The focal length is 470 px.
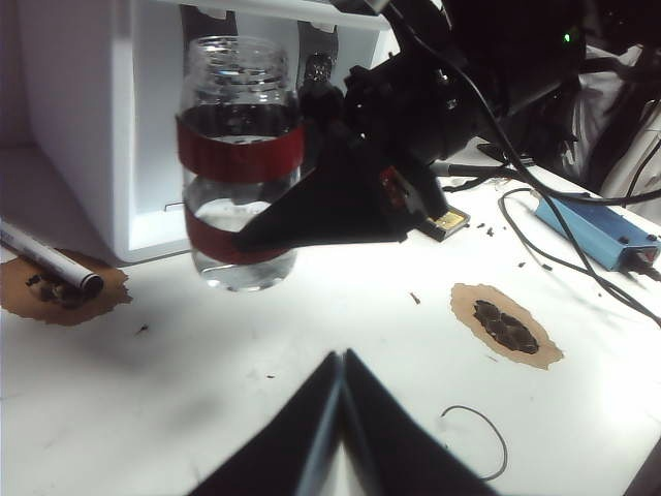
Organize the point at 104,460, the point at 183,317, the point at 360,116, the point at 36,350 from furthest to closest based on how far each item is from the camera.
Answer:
the point at 183,317 > the point at 36,350 > the point at 104,460 > the point at 360,116

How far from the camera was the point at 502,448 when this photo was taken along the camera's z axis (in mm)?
363

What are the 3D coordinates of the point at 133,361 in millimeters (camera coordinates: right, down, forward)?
(-151, 82, 347)

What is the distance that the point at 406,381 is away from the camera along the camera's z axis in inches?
15.56

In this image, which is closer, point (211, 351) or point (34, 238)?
point (211, 351)

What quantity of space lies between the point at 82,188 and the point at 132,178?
8.9 centimetres

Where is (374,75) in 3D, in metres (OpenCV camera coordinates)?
(0.019, -0.092, 0.248)

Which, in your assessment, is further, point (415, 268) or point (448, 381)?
point (415, 268)

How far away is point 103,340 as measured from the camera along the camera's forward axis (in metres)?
0.354

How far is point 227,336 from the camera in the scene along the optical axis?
1.272ft

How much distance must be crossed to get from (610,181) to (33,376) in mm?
1851

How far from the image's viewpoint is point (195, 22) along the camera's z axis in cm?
36.6

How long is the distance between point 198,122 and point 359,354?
257 millimetres

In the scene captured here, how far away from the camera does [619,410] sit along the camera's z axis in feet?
1.406

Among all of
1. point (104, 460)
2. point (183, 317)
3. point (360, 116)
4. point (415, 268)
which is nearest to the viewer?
point (360, 116)

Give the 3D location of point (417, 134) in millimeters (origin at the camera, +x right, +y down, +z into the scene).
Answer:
(40, -59, 242)

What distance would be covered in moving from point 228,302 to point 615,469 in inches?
13.62

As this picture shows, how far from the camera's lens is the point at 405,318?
1.515 feet

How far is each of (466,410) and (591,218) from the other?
1.450 ft

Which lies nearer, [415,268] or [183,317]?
[183,317]

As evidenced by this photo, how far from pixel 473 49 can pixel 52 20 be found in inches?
15.34

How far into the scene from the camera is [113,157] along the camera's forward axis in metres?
0.385

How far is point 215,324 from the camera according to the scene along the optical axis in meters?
0.394
